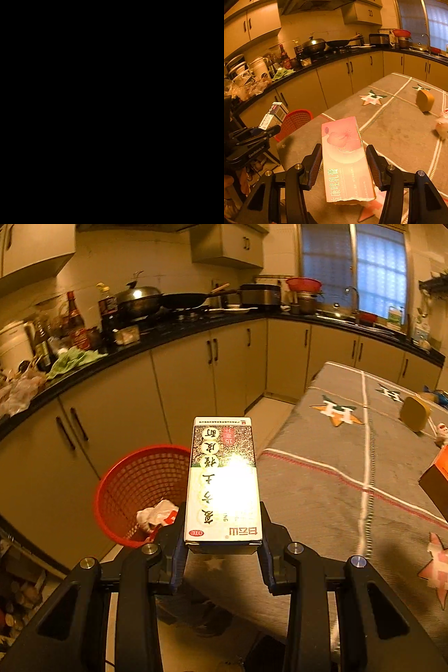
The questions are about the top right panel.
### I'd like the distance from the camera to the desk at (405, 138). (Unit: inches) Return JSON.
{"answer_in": 8.3}

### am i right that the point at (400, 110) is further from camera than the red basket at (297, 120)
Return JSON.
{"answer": false}

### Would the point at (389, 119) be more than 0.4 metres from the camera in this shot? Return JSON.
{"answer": false}

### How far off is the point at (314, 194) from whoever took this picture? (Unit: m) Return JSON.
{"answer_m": 0.154}

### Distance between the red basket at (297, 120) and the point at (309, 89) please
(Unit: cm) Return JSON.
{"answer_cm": 44.6}

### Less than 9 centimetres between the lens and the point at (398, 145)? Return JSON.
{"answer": false}

